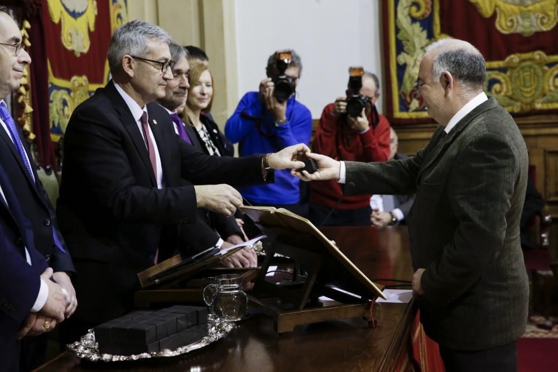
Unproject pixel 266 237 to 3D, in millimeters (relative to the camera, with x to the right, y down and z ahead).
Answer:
(-39, 159, 2107)

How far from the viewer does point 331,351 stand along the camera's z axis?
1587 millimetres

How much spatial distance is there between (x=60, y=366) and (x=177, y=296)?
50 cm

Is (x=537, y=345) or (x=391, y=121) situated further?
(x=391, y=121)

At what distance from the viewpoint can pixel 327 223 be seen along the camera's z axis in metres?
4.20

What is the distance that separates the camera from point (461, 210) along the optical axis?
6.21ft

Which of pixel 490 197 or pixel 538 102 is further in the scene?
pixel 538 102

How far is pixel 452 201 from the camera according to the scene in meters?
1.93

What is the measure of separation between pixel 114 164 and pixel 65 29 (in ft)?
6.07

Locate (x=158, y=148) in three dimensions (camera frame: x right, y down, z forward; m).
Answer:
(-0.44, -0.14, 2.50)

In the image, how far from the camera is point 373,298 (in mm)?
1777

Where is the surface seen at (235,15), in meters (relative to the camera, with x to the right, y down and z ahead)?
(-0.37, -1.43, 5.68)

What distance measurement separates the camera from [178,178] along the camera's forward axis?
2627mm

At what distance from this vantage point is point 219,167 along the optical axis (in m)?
2.78

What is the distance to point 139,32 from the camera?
96.0 inches

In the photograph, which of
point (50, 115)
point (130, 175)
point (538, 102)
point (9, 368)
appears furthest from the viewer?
point (538, 102)

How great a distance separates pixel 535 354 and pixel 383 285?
237 centimetres

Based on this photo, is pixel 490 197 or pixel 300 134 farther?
pixel 300 134

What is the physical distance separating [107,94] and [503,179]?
1.38 meters

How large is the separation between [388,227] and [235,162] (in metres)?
1.22

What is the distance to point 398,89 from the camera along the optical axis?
213 inches

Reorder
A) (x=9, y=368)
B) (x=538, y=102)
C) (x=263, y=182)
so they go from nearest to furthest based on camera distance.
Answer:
(x=9, y=368)
(x=263, y=182)
(x=538, y=102)

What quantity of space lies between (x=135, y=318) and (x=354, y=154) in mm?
2712
